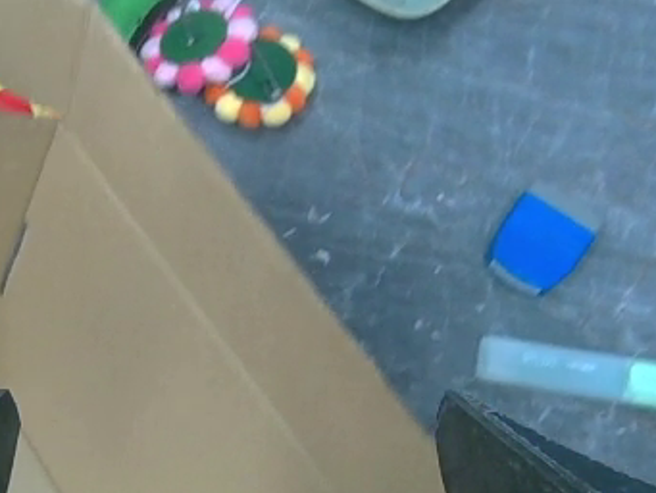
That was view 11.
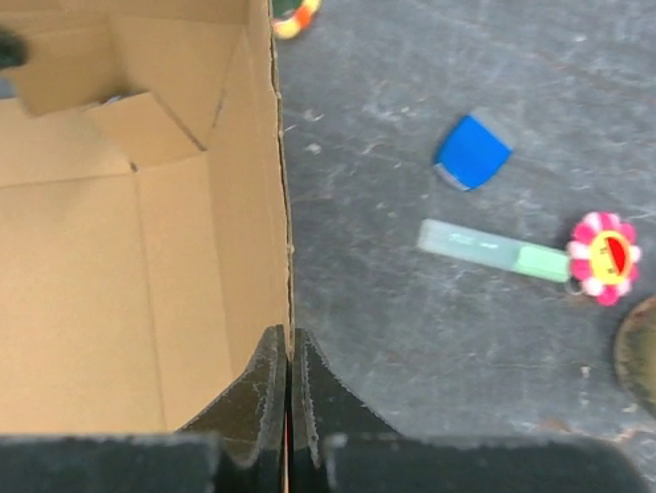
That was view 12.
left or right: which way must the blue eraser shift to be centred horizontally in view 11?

Left.

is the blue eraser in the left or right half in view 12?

Right.

